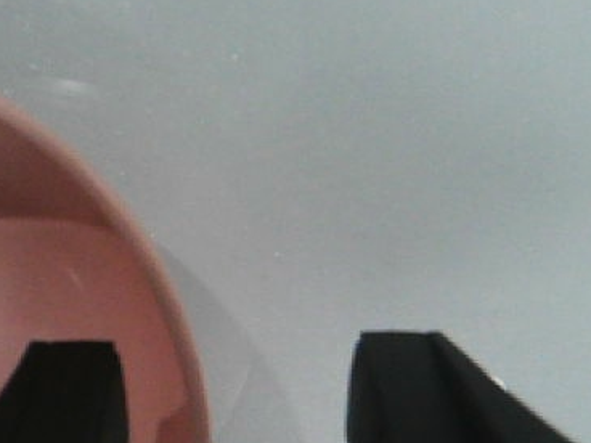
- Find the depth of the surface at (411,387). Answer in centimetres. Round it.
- 10 cm.
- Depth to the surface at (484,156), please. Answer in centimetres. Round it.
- 18 cm.
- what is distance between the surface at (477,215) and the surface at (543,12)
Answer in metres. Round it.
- 0.05 m.
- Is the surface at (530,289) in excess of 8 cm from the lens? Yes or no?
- Yes.
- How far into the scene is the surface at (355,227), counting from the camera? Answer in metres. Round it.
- 0.18 m.
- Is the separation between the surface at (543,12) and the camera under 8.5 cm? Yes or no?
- No.
